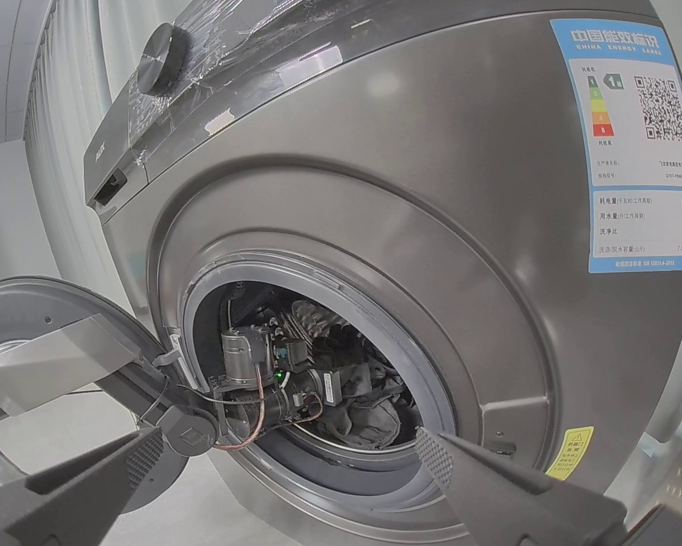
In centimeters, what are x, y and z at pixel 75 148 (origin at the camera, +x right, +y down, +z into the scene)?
(-151.4, -80.2, 103.7)

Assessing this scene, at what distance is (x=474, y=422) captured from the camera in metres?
0.165

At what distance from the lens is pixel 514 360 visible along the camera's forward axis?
5.50 inches

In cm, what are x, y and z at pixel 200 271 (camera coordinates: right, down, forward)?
(-13.0, -0.3, 23.1)

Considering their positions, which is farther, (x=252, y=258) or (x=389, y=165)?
(x=252, y=258)

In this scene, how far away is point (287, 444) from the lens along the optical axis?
345 mm

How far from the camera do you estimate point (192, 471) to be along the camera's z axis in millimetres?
610

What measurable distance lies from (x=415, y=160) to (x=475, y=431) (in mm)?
177

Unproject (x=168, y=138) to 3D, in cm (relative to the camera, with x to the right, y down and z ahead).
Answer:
(-13.3, -11.3, 17.8)

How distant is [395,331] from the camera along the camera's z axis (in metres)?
0.165

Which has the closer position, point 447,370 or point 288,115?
point 288,115

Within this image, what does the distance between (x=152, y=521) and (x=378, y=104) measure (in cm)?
94.4

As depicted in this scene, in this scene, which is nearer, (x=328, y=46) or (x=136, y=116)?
(x=328, y=46)

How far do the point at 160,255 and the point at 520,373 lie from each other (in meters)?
0.338

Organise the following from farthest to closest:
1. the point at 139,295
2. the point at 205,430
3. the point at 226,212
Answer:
the point at 139,295 → the point at 205,430 → the point at 226,212

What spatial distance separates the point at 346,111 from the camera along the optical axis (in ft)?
0.415

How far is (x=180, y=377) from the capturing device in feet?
1.083

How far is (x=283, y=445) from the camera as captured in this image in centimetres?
34.2

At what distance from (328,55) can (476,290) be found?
13.9 cm

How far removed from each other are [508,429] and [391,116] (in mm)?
198

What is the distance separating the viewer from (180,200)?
20.7 cm

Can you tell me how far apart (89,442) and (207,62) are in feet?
4.427

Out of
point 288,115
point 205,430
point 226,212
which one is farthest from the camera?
point 205,430
